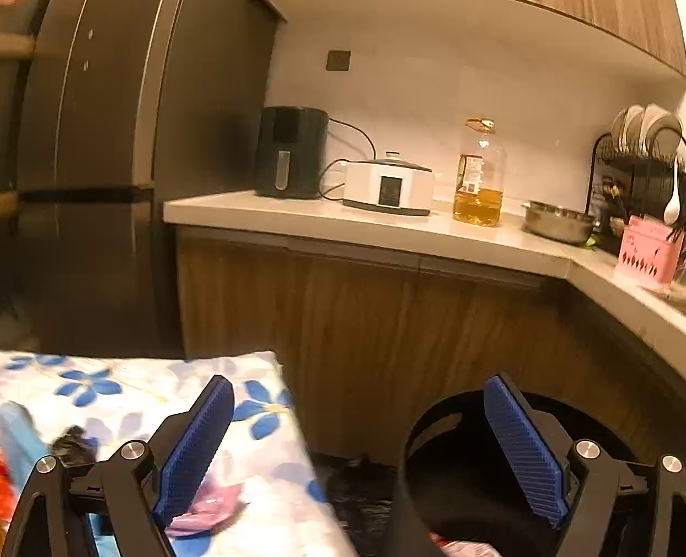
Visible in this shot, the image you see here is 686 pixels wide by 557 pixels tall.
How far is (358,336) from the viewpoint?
2.577 feet

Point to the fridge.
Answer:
(140,151)

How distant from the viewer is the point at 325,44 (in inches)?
43.10

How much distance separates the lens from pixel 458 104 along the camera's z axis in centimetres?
107.6

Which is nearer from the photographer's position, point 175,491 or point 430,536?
point 175,491

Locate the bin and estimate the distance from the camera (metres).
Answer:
(433, 481), 0.297 metres

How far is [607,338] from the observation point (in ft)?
1.527

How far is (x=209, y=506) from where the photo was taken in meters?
0.199

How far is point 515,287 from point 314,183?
682mm

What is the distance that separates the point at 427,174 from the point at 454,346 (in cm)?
49.6

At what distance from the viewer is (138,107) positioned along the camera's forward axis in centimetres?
59.0

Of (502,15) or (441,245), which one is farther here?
(502,15)

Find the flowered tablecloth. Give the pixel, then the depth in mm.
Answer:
(273, 525), 213 mm

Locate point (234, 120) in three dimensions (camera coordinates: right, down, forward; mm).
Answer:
(-365, -529, 1013)

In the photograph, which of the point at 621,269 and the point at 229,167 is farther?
the point at 229,167

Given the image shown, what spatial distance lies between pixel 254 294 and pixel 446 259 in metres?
0.454

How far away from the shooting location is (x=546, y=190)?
1.092 metres

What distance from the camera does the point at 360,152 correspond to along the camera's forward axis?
1183 millimetres

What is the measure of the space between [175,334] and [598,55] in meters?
1.687

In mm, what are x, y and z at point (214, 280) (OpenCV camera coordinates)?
(-325, 2, 819)
